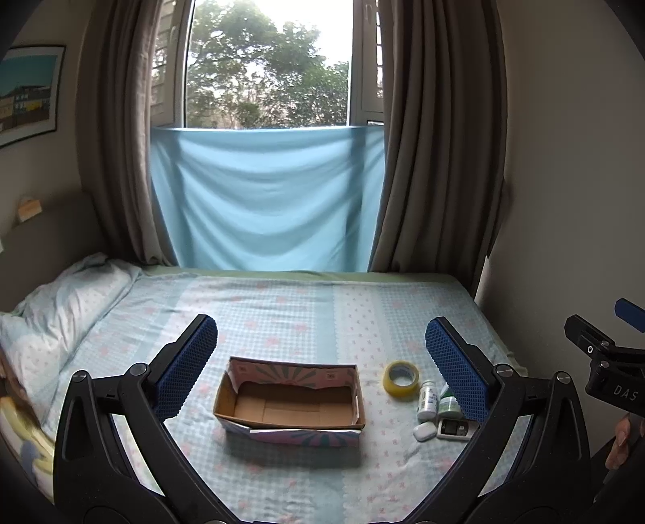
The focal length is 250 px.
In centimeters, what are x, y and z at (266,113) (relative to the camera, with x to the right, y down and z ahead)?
(-28.5, -69.6, 110.1)

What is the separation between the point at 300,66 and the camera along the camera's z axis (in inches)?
38.96

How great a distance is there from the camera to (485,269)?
96.6cm

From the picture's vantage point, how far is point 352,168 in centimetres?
118.6

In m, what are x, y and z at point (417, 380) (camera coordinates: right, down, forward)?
(0.260, 0.353, 0.576)

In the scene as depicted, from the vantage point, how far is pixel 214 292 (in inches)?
39.16

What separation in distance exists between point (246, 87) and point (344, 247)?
1012 millimetres

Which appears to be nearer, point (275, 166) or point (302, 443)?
point (302, 443)

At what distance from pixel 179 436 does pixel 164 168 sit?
127.3 cm

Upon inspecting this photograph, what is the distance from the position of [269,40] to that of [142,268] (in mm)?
1416

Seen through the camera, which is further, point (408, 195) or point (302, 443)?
point (408, 195)

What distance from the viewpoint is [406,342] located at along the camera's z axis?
0.742 metres

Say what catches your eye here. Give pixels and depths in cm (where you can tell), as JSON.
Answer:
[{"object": "yellow tape roll", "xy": [400, 377], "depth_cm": 61.6}, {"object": "blue cloth", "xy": [265, 198], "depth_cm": 125.4}, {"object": "pillow", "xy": [60, 315]}]

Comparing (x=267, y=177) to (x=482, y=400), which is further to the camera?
(x=267, y=177)

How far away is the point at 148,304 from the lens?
2.864 feet

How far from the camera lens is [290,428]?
0.416 metres

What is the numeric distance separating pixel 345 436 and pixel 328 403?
0.455ft

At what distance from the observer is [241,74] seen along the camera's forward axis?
996 mm
